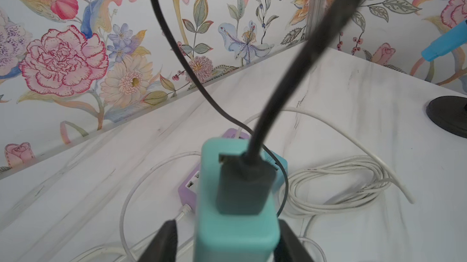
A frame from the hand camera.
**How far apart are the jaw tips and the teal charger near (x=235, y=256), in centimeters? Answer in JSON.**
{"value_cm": 1.9}

